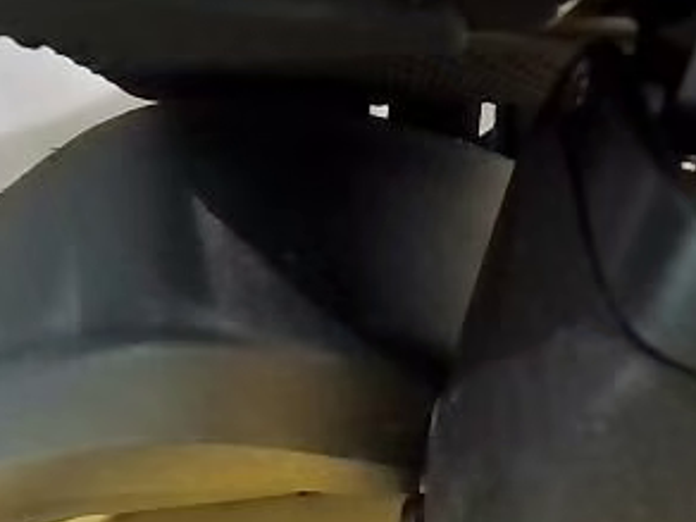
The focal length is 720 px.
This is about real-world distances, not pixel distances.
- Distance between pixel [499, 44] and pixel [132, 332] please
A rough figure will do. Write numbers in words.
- five centimetres
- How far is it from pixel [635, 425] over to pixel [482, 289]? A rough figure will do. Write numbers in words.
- two centimetres
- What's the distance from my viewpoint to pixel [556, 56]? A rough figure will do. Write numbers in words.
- seven centimetres
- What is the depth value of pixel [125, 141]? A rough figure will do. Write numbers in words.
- nine centimetres
